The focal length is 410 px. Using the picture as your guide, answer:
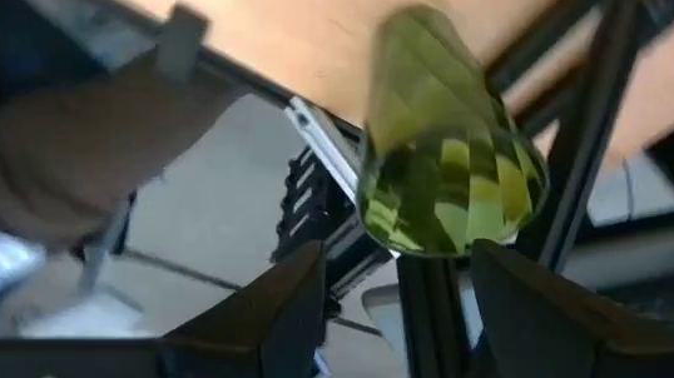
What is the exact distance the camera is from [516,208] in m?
0.192

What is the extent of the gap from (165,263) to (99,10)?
4.711 feet

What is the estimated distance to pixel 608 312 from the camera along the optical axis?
6.3 cm

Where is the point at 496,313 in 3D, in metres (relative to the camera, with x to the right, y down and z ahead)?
(0.035, 0.028, 0.088)

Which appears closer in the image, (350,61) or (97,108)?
(350,61)

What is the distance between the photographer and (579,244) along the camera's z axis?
14.78 inches

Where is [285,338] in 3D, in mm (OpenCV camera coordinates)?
(-9, 26, 70)

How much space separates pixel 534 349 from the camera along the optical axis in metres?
0.073

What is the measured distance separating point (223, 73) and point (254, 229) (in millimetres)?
1130

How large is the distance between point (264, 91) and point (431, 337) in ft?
0.749

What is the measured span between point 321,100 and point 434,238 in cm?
17.5

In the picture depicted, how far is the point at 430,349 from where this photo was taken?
283 millimetres

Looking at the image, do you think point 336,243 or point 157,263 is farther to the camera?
point 157,263

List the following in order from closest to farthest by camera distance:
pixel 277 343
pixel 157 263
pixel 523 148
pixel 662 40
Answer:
1. pixel 277 343
2. pixel 523 148
3. pixel 662 40
4. pixel 157 263

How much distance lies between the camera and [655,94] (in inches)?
12.23

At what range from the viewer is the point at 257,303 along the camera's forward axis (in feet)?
0.229

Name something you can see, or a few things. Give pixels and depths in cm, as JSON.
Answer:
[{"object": "cup", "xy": [449, 147], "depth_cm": 18.1}]

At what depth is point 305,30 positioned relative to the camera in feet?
0.958
